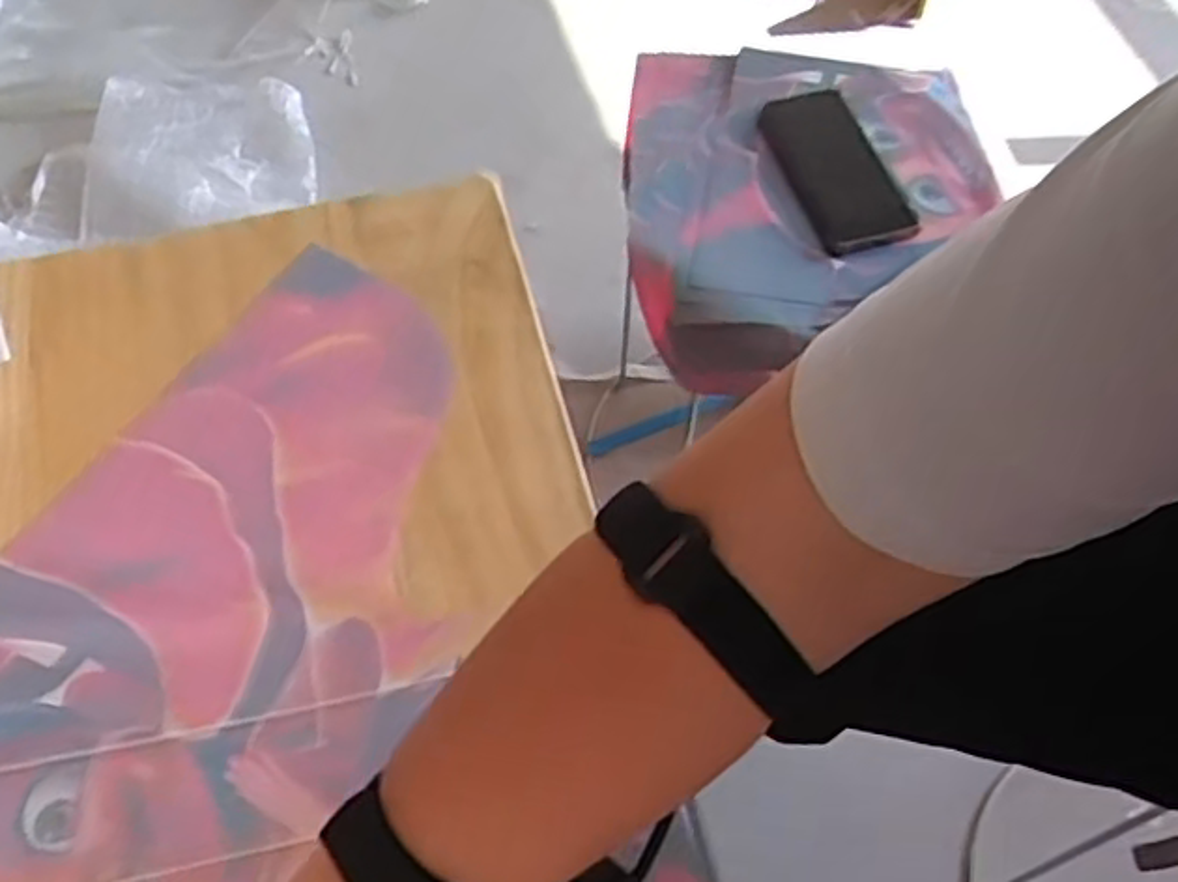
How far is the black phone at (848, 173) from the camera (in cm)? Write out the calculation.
Edges: (791, 96), (878, 247)
Actual size across the view ~ 13.7 cm
Size in pixels = sqrt((878 - 791)**2 + (247 - 96)**2) = 174 px
Focal length ~ 1060 px
Depth = focal length * actual size / size in pixels = 1060 * 13.7 / 174 = 83.5 cm
